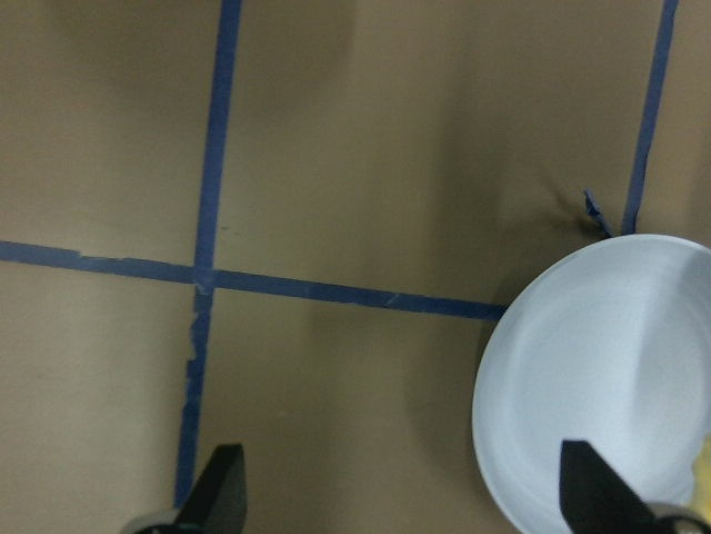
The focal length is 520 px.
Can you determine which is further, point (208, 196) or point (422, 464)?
point (422, 464)

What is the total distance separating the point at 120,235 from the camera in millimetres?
269

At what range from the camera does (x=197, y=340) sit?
0.281 metres

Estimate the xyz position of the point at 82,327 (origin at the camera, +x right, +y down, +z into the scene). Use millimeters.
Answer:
(-145, 31, 272)

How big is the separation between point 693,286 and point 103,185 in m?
0.344

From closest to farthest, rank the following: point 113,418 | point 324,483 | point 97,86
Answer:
point 97,86, point 113,418, point 324,483

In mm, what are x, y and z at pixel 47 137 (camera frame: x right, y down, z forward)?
(-156, -66, 258)

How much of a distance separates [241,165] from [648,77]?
240 millimetres

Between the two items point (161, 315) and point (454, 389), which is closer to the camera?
point (161, 315)

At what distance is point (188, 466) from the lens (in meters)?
0.289

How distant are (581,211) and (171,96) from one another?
0.779 feet

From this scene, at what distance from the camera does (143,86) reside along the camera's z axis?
261 mm

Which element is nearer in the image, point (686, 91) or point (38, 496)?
point (38, 496)

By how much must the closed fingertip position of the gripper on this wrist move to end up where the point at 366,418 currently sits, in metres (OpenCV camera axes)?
(-0.008, 0.030, 0.140)

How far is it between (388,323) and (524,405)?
0.098 metres

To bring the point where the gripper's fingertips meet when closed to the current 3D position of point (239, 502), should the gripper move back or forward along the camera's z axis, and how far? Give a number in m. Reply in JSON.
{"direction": "back", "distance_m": 0.019}

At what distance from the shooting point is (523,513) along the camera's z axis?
0.304 m

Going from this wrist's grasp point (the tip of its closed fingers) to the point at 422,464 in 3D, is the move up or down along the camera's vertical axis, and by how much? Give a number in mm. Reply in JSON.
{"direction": "down", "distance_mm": 60}

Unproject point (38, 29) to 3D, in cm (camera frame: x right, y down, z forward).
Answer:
(-15.6, -11.7, 25.0)

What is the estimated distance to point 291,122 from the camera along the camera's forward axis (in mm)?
274

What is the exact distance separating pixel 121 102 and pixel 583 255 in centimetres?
25.3

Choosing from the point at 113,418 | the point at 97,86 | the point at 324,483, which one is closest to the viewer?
the point at 97,86

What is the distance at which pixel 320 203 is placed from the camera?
0.281 metres

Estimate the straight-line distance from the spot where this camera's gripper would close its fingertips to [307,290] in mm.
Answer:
140

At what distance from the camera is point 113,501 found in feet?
0.939

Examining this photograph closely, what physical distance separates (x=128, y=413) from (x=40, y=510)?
73 millimetres

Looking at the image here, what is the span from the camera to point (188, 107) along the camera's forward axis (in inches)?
10.45
